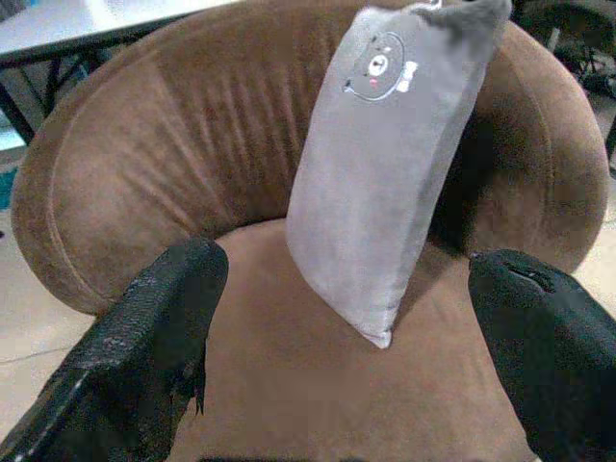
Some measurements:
Can you tell how far the surface at (x=27, y=216) is from the camera? Give it in inches. Answer in JSON.
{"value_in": 21.8}

How much distance lies between the surface at (x=199, y=210) and the surface at (x=406, y=22), point to point? Give it in inches. Answer in JSON.
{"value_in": 18.0}

What distance separates the surface at (x=27, y=216) from the surface at (x=103, y=290)? Give it in inches. Answer in JSON.
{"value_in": 5.9}

the depth at the surface at (x=199, y=210)? Give it in inches. Answer in JSON.
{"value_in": 27.8}

Which has the larger distance to the camera, the surface at (x=103, y=290) or the surface at (x=406, y=22)? Answer in JSON.
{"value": "surface at (x=103, y=290)"}

please estimate depth for the surface at (x=68, y=262)
Give it in inches. Answer in JSON.
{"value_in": 22.5}

Measure the surface at (x=309, y=366) to the surface at (x=68, y=262), straight line. Give it in inches. Answer in JSON.
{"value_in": 15.0}

